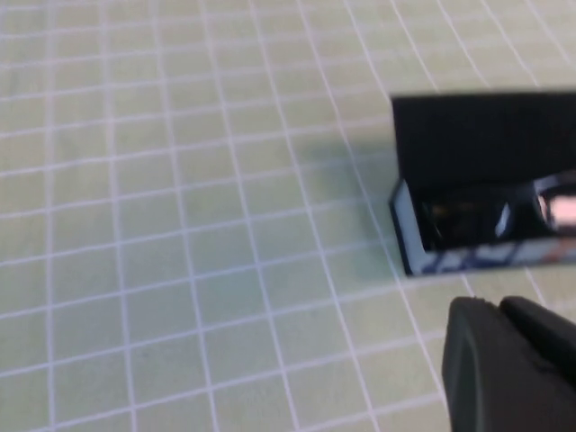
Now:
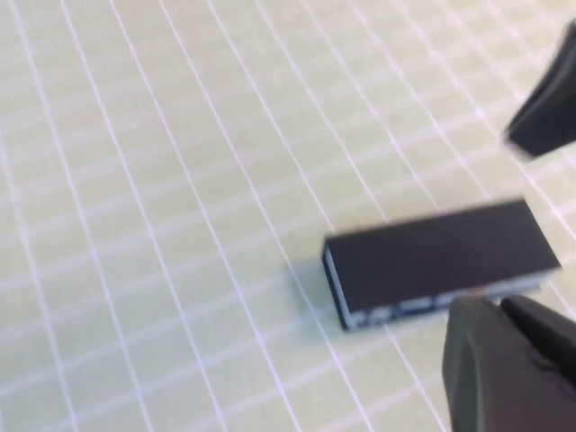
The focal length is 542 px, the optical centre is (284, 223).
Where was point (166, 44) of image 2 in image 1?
out of view
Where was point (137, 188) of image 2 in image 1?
[220, 96]
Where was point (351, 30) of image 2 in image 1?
out of view
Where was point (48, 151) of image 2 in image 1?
[140, 49]
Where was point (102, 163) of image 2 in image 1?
[190, 68]
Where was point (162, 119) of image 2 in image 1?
[255, 37]
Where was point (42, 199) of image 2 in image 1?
[128, 91]
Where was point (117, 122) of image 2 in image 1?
[210, 33]
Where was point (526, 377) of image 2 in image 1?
on the gripper
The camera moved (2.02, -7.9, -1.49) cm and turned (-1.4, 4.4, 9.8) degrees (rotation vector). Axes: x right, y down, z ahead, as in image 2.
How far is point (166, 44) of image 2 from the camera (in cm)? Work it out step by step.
Same point in image 1: out of view, so can't triangulate
Depth ≈ 57.4 cm
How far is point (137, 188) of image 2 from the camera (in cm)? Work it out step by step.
Same point in image 1: (220, 96)
Lens distortion: small
Corrected for the turn = (220, 96) rotated by (1.4, -4.4, -9.8) degrees = (155, 97)
Disparity in y = 97 - 188 = -91 px
Pixels from centre = 97 - 223 = -126 px
Depth = (focal length * move down - pixels from centre * move ahead) / disparity = (542 * (-7.9) - (-126) * (-1.49)) / (-91) = (-4281.8 - 187.74) / (-91) = -4469.54 / (-91) = 49.1 cm
